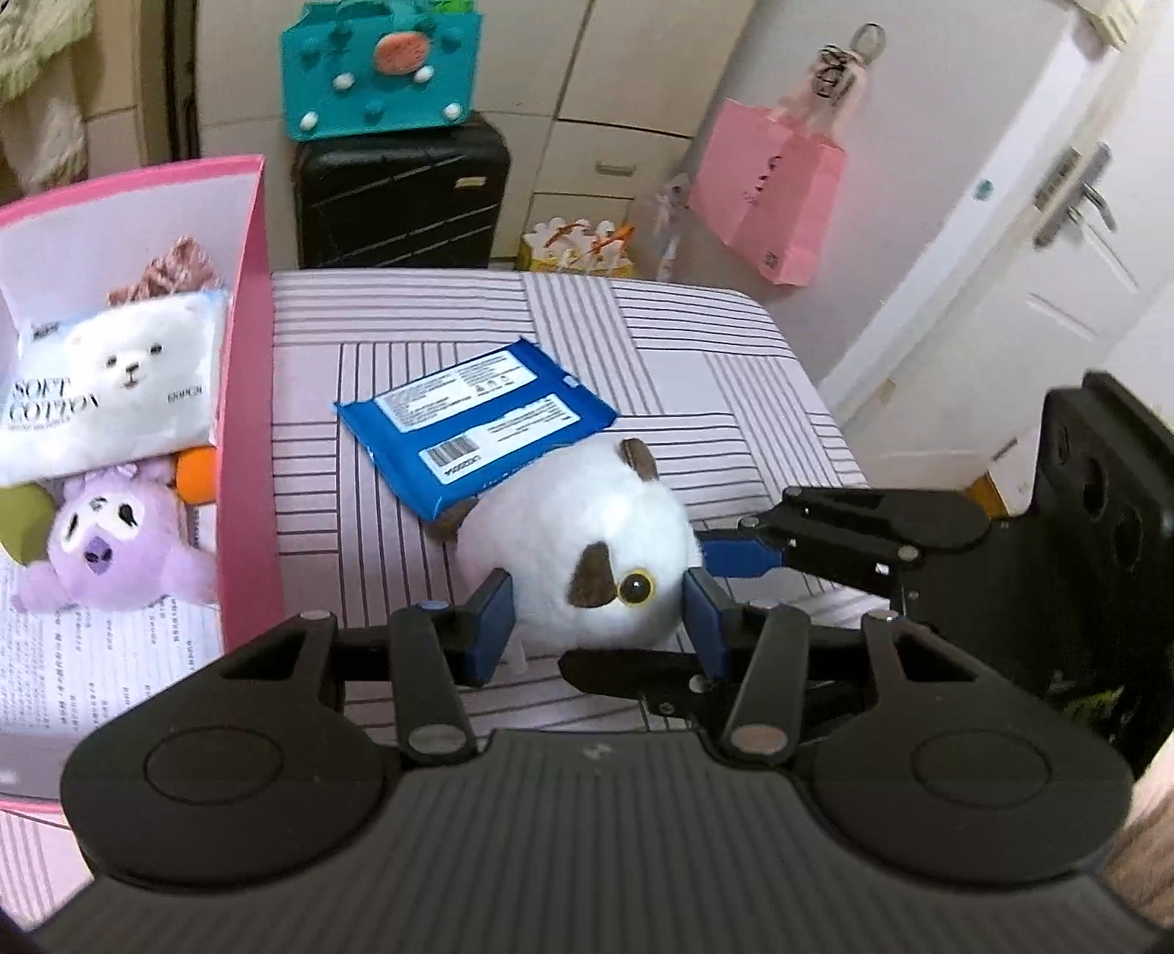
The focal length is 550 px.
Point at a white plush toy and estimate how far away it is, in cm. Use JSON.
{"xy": [596, 544], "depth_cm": 14.5}
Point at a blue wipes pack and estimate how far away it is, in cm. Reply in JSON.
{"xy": [446, 435], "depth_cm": 27.1}
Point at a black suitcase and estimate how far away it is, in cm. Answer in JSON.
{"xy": [417, 197], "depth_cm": 78.7}
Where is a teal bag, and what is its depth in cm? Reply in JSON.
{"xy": [360, 64], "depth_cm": 59.8}
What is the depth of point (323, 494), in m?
0.251
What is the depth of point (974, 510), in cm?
16.9
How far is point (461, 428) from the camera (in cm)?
27.6
